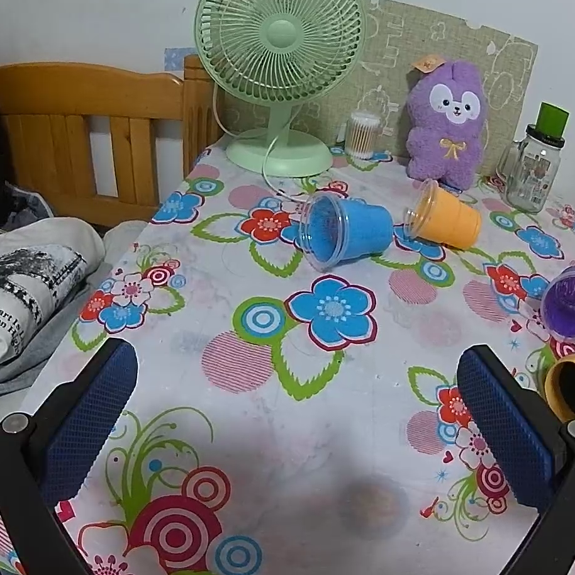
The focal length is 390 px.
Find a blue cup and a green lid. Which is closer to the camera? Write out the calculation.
Blue cup: pixel (345, 231), depth ≈ 36.5 cm
Green lid: pixel (553, 121), depth ≈ 50.4 cm
Depths: 36.5 < 50.4
Answer: blue cup
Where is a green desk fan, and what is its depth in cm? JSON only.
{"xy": [282, 56], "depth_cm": 43.9}
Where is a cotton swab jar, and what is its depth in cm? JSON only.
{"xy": [363, 135], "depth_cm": 65.1}
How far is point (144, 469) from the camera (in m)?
0.199
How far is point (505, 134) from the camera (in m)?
0.657
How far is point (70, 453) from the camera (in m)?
0.064
